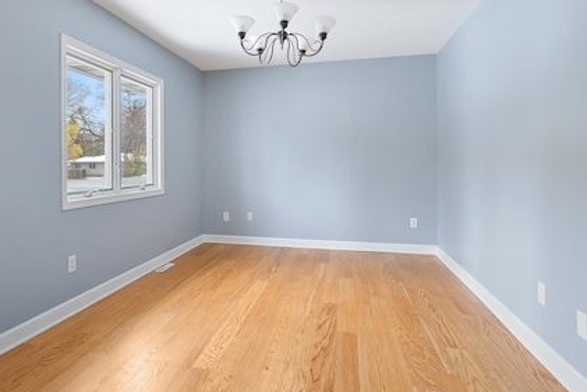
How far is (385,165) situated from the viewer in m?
4.72

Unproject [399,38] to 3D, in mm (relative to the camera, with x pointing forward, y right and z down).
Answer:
(3852, 1111, -1719)

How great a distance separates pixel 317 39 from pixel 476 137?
1.85 meters

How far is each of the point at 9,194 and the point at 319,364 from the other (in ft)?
6.95

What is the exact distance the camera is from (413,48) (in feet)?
13.9

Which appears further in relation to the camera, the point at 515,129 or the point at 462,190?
the point at 462,190

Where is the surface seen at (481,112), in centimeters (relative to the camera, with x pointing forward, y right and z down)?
(314, 154, -72)

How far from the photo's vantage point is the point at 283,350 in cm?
225

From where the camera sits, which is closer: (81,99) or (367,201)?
(81,99)

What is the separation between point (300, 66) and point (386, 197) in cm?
207

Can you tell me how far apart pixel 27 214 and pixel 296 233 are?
336 centimetres

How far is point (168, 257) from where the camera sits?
4.03 metres

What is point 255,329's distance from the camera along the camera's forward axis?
2502 mm

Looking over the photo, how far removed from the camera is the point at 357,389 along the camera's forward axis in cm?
192

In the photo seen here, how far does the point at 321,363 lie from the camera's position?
2137 millimetres

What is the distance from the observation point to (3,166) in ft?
6.29

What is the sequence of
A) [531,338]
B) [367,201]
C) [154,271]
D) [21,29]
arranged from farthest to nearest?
[367,201]
[154,271]
[531,338]
[21,29]

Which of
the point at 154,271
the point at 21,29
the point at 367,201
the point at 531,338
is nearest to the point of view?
the point at 21,29

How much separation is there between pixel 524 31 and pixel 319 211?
9.94ft

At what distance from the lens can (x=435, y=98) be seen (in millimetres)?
4572

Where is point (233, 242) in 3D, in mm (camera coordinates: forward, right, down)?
(5055, -895, 635)

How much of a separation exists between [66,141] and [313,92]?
126 inches

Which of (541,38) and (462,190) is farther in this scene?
(462,190)
